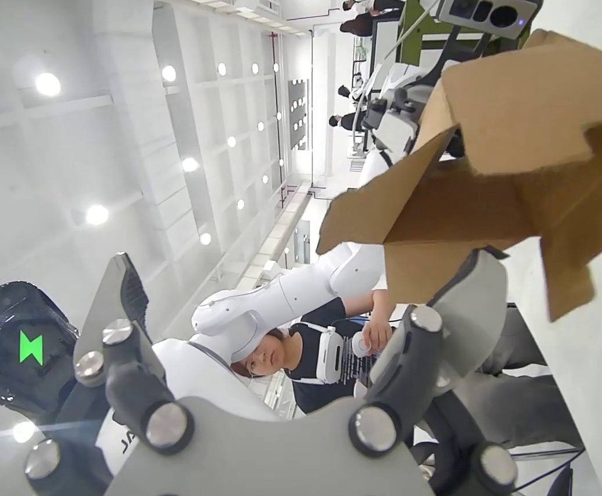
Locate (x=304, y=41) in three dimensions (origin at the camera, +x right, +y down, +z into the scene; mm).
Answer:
(47, -4822, 6044)

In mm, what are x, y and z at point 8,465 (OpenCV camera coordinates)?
(-3368, 2561, 2674)

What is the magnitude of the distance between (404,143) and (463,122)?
5.8 centimetres

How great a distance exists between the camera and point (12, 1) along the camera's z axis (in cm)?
254.0

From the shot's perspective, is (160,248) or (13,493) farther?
(160,248)

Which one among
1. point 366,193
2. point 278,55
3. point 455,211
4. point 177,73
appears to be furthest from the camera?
point 278,55

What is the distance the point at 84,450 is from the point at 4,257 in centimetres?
466.2

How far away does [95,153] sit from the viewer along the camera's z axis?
3.707 metres

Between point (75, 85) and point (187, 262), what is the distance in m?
3.253

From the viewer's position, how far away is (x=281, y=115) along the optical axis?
6906 millimetres

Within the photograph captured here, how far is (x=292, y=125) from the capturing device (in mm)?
6881

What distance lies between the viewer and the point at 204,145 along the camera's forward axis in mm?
5034

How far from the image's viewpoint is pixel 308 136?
22.413ft

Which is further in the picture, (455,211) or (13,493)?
(13,493)

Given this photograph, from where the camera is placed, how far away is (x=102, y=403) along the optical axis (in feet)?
0.225

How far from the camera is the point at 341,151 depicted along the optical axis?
649.2 cm

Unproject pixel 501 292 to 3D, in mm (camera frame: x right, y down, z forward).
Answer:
(60, 13, 84)

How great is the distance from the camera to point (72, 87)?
131.82 inches

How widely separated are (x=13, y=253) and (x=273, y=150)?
556.3cm

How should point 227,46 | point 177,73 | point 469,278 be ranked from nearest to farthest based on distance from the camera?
1. point 469,278
2. point 177,73
3. point 227,46

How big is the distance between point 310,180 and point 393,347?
7.208 metres

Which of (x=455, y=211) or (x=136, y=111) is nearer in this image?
(x=455, y=211)

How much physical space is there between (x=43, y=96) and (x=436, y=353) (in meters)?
4.990
